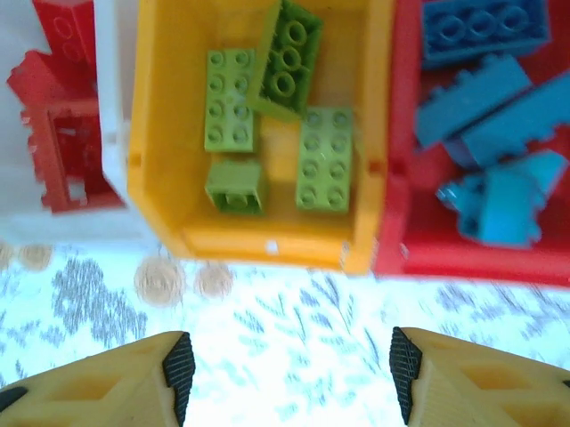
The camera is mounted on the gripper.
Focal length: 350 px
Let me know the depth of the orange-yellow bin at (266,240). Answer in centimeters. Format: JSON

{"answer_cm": 19.4}

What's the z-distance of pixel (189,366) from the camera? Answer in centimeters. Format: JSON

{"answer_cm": 9.0}

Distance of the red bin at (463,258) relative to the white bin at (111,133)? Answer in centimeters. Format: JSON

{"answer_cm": 18.7}

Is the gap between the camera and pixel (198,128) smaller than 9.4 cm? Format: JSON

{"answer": false}

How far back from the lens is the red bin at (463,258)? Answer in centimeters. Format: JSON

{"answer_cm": 17.7}

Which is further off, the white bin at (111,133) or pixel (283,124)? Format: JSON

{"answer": "pixel (283,124)"}

